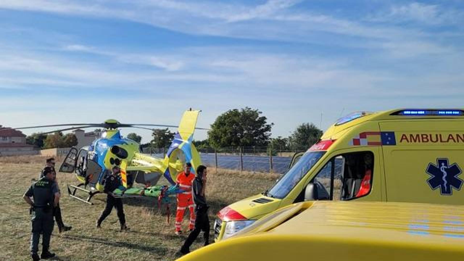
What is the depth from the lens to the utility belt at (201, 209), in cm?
923.4
